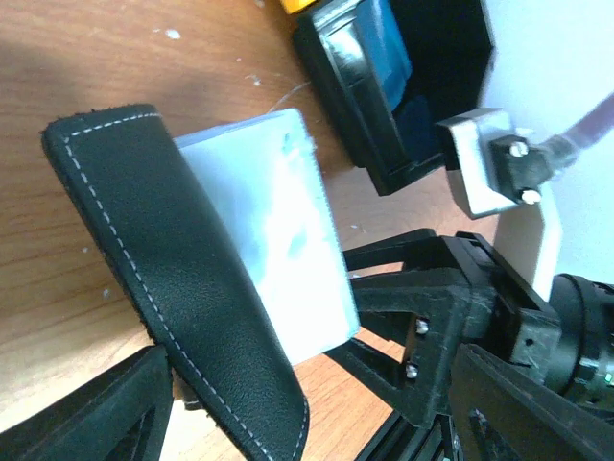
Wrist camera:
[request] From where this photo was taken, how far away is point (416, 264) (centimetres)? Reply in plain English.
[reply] Relative to the camera, point (416, 264) sits at a depth of 19.7 centimetres.
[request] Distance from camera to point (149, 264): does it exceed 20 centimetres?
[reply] no
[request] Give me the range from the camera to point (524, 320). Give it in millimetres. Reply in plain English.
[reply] From where the picture was taken, point (524, 320) is about 125 millimetres away.
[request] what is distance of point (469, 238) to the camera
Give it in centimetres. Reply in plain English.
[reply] The distance between the lens and point (469, 238) is 20.8 centimetres.
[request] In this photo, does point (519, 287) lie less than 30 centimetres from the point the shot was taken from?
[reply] yes
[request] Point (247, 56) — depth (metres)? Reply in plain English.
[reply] Relative to the camera, point (247, 56) sits at a depth of 0.195 metres.
